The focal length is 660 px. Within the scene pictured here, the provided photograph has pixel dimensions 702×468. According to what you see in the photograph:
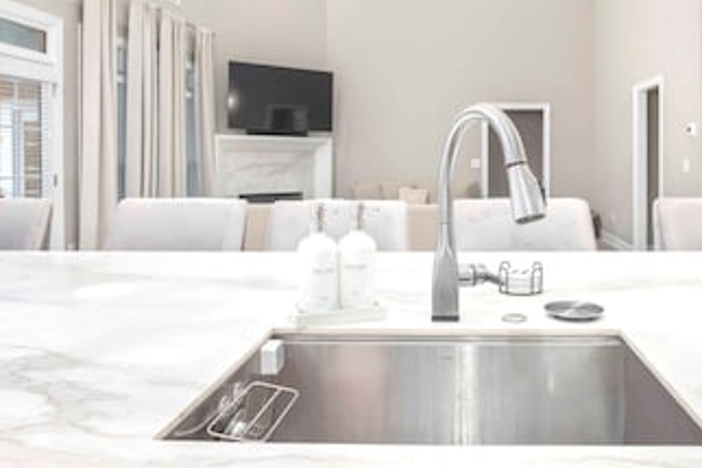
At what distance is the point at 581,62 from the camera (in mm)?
7892

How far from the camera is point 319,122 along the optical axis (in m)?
8.01

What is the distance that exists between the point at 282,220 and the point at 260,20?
6510 mm

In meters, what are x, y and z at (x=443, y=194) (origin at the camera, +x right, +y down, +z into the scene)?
(0.16, -0.07, 1.10)

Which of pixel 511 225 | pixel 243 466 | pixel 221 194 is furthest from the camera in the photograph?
pixel 221 194

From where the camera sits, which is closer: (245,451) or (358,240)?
(245,451)

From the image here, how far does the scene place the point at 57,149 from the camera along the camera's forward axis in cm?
524

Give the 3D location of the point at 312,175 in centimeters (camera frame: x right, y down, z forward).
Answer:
(-43, -75, 834)

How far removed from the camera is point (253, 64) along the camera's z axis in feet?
25.7

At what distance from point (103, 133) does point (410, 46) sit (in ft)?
13.1

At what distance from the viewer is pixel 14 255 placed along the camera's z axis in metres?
1.95

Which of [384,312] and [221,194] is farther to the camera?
[221,194]

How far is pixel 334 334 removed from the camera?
3.67 feet

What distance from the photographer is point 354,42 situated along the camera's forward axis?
324 inches

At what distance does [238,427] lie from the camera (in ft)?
3.10

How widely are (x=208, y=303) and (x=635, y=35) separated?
244 inches

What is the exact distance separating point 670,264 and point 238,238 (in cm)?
131

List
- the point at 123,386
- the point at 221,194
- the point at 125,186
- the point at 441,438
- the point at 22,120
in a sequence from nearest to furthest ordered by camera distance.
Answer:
the point at 123,386
the point at 441,438
the point at 22,120
the point at 125,186
the point at 221,194

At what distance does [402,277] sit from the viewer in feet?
4.90

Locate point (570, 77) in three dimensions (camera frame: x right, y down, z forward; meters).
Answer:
(2.77, -1.98, 7.92)

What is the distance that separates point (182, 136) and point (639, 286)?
246 inches

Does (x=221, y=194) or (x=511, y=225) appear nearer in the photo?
(x=511, y=225)

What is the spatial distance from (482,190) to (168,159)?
358cm
